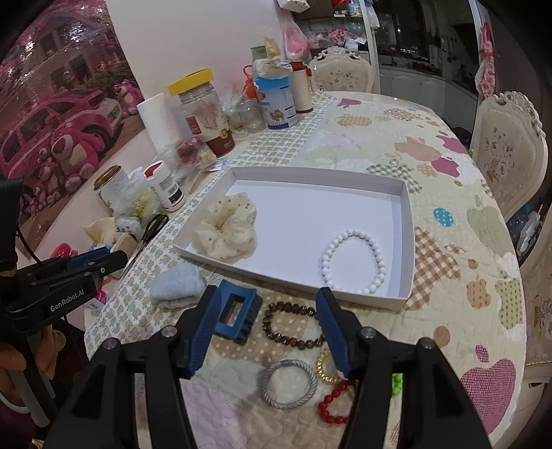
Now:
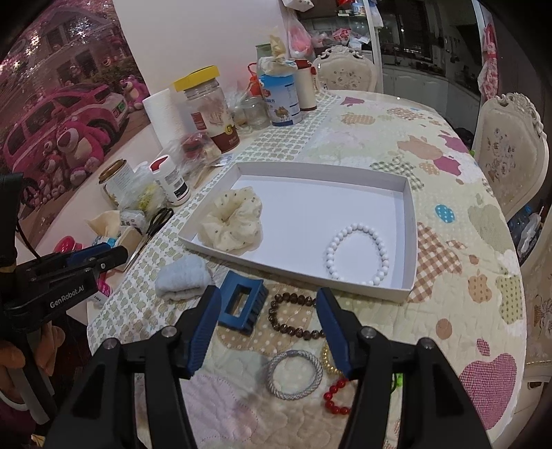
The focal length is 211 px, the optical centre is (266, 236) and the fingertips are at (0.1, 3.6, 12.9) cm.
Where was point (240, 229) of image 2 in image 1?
[234, 236]
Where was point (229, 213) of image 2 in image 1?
[223, 220]
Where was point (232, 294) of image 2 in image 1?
[226, 303]
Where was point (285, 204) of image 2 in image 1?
[280, 210]
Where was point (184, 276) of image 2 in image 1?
[177, 285]
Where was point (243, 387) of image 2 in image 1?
[237, 395]
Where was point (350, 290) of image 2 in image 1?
[345, 298]
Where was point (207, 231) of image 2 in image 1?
[201, 239]
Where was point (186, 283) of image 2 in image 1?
[180, 292]
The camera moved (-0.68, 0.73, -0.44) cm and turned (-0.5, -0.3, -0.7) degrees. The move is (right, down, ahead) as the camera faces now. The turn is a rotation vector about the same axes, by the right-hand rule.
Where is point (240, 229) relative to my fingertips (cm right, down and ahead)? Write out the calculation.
In image 1: (234, 236)
Lens distortion: small
Corrected for the turn = (234, 236) rotated by (0.5, 0.3, 0.7) degrees = (235, 234)
Disparity in x = 235 - 240 = -5 px, too small to triangulate
Depth ≈ 29.7 cm
Right of the camera = (x - centre x) * depth / focal length = (240 - 266) * 29.7 / 211 = -3.7 cm
Down from the camera = (y - centre y) * depth / focal length = (229 - 236) * 29.7 / 211 = -1.0 cm
Offset = (right, down, depth) - fingertips = (-3.7, -1.0, 29.7) - (0.1, 3.6, 12.9) = (-3.8, -4.6, 16.8) cm
Would the fingertips close on that exact spot? no
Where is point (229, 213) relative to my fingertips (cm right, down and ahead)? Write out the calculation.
In image 1: (223, 220)
Lens distortion: small
Corrected for the turn = (223, 220) rotated by (0.5, 0.3, 0.7) degrees = (224, 218)
Disparity in x = 224 - 229 = -5 px, too small to triangulate
Depth ≈ 33.0 cm
Right of the camera = (x - centre x) * depth / focal length = (229 - 266) * 33.0 / 211 = -5.8 cm
Down from the camera = (y - centre y) * depth / focal length = (213 - 236) * 33.0 / 211 = -3.6 cm
Offset = (right, down, depth) - fingertips = (-5.8, -3.6, 33.0) - (0.1, 3.6, 12.9) = (-5.9, -7.2, 20.1) cm
Would the fingertips close on that exact spot? no
